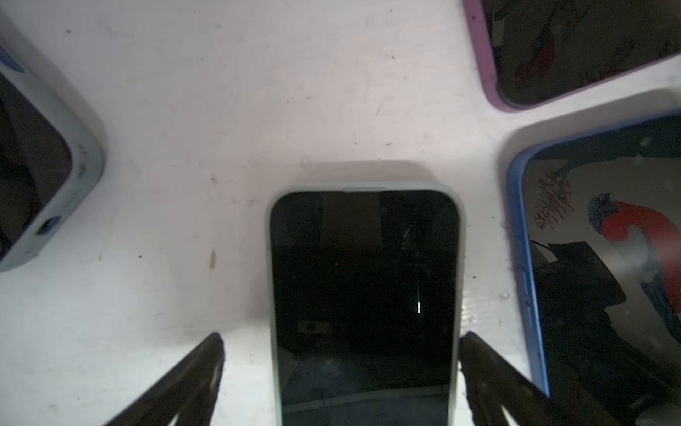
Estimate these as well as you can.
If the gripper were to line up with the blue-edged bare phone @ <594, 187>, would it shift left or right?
Right
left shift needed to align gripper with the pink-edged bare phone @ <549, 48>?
No
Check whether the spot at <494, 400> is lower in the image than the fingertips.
Yes
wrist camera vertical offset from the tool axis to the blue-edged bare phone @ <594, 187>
Up: 2.2 inches
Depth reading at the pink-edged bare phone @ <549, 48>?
3.2 inches
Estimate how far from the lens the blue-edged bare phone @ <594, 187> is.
3.4 inches
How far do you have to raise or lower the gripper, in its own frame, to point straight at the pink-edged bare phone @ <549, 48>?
Up: 3.8 inches
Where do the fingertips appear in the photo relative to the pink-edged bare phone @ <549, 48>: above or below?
Below
